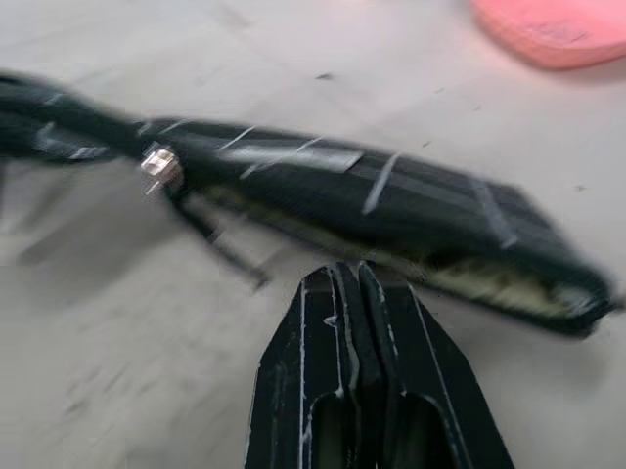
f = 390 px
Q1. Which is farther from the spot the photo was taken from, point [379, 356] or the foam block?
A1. There isn't a foam block in this view.

Q2. Point to the metal slider, then give the depth in centimeters.
A2. [156, 164], 11.5 cm

Q3. What's the range from the camera to point [162, 380]?
A3. Estimated at 16.7 cm.

Q4. At what distance from the camera does point [383, 349] appear?
A4. Close to 6.3 cm.

